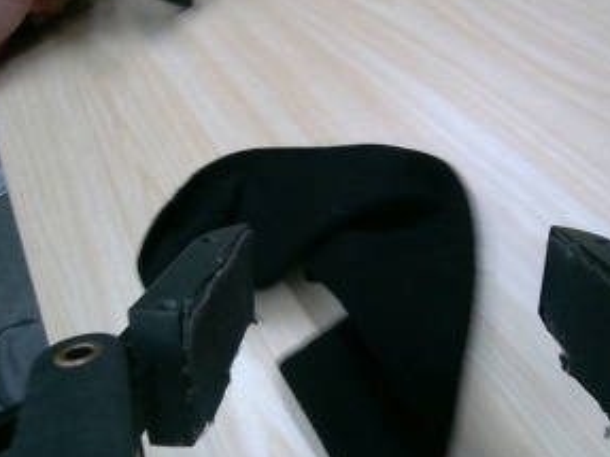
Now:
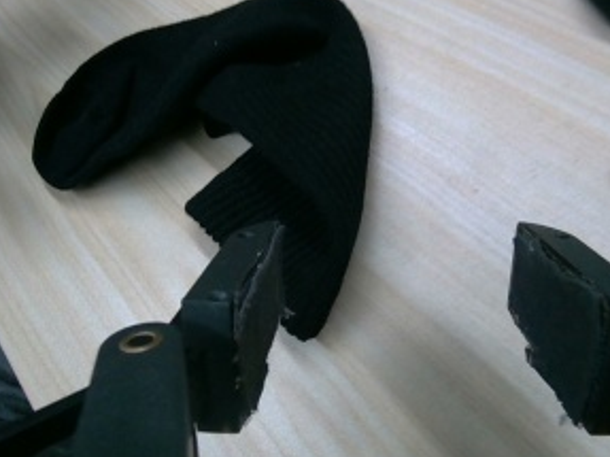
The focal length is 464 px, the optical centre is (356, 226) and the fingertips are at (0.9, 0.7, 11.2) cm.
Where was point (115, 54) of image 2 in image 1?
[229, 164]
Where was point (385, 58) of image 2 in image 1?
[491, 240]
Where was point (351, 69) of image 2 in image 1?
[456, 236]
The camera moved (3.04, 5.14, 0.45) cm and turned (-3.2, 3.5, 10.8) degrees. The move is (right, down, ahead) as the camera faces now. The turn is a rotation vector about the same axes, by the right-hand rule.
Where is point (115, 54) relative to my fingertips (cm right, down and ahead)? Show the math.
Same point in image 1: (229, 164)
Lens distortion: small
Corrected for the turn = (229, 164) rotated by (3.2, -3.5, -10.8) degrees = (185, 164)
Parallax in y = 164 − 54 = 110 px
Pixels from centre = 164 − 226 = -62 px
Depth = (focal length × move down − pixels from centre × move ahead) / parallax = (464 × 5.14 − (-62) × 0.45) / 110 = (2384.96 − (-27.9)) / 110 = 2412.86 / 110 = 21.9 cm
Right of the camera = (x − centre x) × depth / focal length = (115 − 356) × 21.9 / 464 = -11.4 cm
Down from the camera = (y − centre y) × depth / focal length = (54 − 226) × 21.9 / 464 = -8.1 cm
From the fingertips = (right, down, depth) − fingertips = (-11.4, -8.1, 21.9) − (0.9, 0.7, 11.2) = (-12.3, -8.8, 10.7) cm
Between the fingers? no
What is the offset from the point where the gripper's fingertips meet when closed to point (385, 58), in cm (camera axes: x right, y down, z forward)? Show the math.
Same point in image 1: (491, 240)
Lens distortion: small
Corrected for the turn = (491, 240) rotated by (3.2, -3.5, -10.8) degrees = (459, 192)
Parallax in y = 192 − 58 = 134 px
Pixels from centre = 192 − 226 = -34 px
Depth = (focal length × move down − pixels from centre × move ahead) / parallax = (464 × 5.14 − (-34) × 0.45) / 134 = (2384.96 − (-15.3)) / 134 = 2400.26 / 134 = 17.9 cm
Right of the camera = (x − centre x) × depth / focal length = (385 − 356) × 17.9 / 464 = 1.1 cm
Down from the camera = (y − centre y) × depth / focal length = (58 − 226) × 17.9 / 464 = -6.5 cm
From the fingertips = (right, down, depth) − fingertips = (1.1, -6.5, 17.9) − (0.9, 0.7, 11.2) = (0.2, -7.2, 6.7) cm
Between the fingers? no
